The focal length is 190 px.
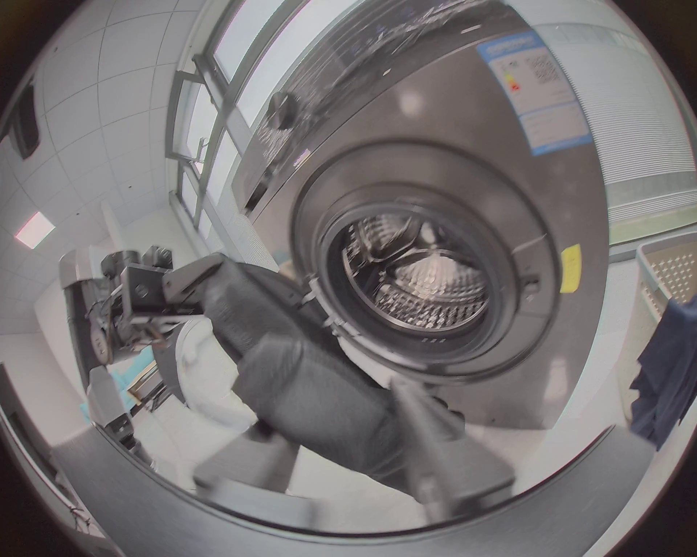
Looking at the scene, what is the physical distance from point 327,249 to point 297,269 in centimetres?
12.6

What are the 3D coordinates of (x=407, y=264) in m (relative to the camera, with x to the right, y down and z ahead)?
(0.190, -0.043, 0.596)

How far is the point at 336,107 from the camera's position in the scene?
16.6cm

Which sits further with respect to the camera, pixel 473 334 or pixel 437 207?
pixel 473 334

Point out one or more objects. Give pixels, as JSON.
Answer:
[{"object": "garment", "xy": [312, 391]}]

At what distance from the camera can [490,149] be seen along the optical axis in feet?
0.395

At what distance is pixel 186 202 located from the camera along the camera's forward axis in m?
2.863

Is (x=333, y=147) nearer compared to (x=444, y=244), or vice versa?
(x=333, y=147)

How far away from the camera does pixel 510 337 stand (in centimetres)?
20.8

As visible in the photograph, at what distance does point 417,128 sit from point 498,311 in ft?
0.762

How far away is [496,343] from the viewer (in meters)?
0.229

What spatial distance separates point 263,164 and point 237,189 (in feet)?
0.467

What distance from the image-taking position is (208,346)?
1.097ft

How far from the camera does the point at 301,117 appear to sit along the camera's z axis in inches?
7.43

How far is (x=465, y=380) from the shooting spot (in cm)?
29.9

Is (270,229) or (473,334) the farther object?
(270,229)

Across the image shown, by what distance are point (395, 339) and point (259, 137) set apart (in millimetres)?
478

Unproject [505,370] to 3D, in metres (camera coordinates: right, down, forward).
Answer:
(0.257, 0.153, 0.233)
